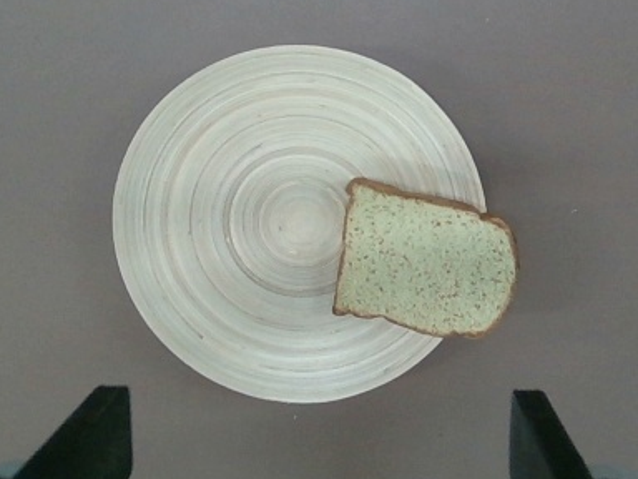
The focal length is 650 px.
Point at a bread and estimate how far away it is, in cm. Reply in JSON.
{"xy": [427, 263], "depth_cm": 51.0}
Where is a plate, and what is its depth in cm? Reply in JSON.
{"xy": [238, 168], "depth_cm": 53.2}
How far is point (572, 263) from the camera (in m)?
0.564
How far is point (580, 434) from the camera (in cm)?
59.5
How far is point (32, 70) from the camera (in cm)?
52.5
